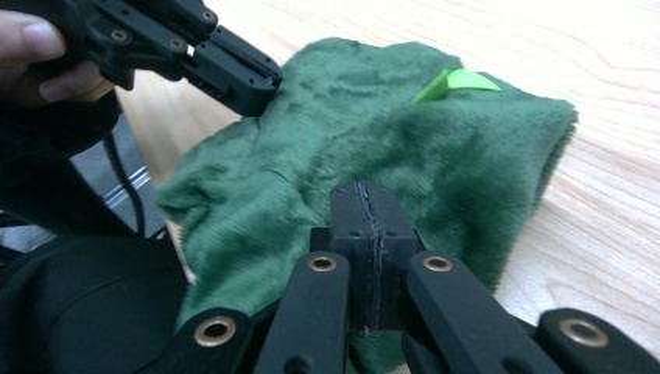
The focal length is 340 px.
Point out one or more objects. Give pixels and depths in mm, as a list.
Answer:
- bright green tag (455, 83): 140 mm

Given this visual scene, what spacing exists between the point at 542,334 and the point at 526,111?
97 mm

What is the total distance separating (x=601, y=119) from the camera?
16.5cm

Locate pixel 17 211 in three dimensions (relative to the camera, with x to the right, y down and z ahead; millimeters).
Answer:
(-373, 29, 403)

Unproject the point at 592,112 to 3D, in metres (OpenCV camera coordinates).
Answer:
(0.132, -0.037, 0.169)

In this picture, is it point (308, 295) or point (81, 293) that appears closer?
point (308, 295)

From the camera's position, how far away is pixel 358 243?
0.078m

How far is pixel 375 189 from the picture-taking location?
4.12 inches

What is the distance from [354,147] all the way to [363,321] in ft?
0.240

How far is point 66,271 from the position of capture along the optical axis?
7.54 inches

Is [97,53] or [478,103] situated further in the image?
[97,53]

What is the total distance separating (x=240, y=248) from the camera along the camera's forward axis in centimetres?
12.4

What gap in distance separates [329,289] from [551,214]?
0.433ft

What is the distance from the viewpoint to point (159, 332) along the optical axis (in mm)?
173

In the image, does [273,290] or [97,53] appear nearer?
[273,290]

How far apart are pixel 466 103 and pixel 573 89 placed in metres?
0.092

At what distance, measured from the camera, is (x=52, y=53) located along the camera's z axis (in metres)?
0.155

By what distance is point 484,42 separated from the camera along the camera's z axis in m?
0.220
